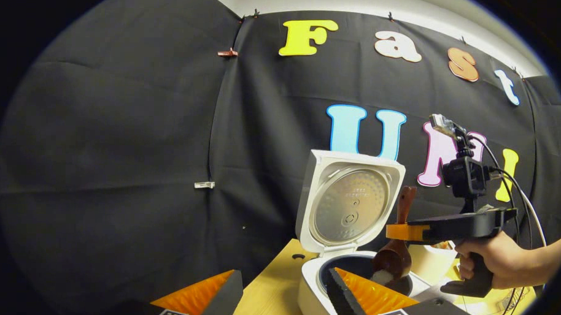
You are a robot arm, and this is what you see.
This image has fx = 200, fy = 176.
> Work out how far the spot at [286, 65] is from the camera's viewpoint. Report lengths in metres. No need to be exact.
0.86 metres.
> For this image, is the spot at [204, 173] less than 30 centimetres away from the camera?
No.
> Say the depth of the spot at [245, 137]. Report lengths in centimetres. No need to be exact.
89 centimetres.
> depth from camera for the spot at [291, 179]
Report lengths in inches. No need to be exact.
32 inches.
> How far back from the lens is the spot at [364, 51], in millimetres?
759 millimetres.
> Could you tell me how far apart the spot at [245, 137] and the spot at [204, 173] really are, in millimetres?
266 millimetres.
